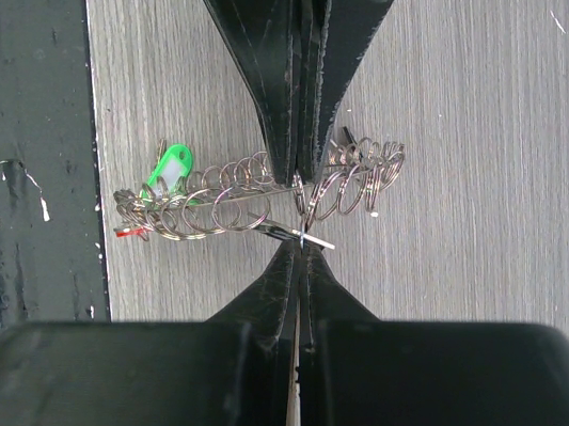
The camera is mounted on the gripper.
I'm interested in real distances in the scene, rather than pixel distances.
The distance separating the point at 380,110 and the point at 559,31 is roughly 189 mm.
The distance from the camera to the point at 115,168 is 268 mm.
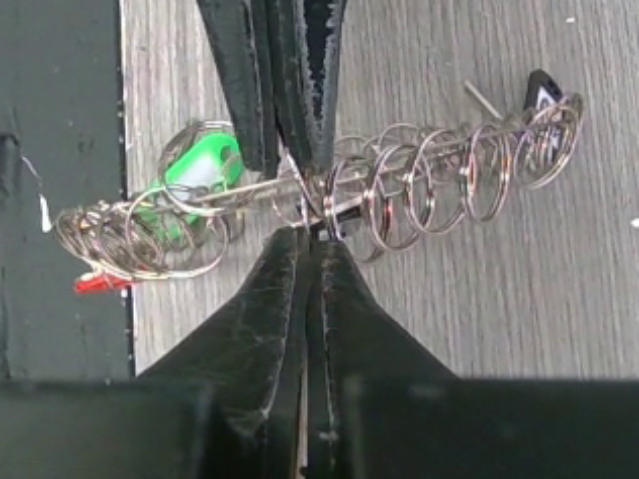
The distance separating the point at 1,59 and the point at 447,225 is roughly 180 mm.
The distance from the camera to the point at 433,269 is 293 mm.
